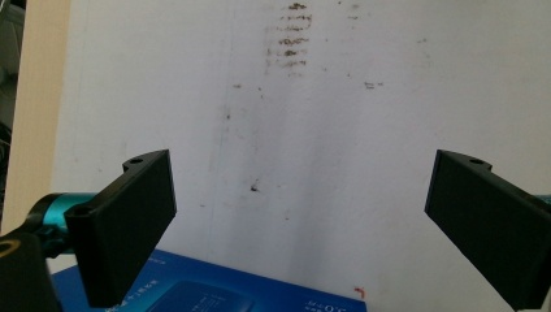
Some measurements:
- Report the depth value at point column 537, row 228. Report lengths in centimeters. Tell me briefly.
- The camera sees point column 537, row 228 at a depth of 6.2 cm.
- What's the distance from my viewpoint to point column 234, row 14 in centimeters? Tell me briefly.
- The estimated depth of point column 234, row 14 from the camera is 28.2 cm.
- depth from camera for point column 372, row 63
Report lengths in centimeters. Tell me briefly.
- From the lens, point column 372, row 63 is about 25.5 cm away.
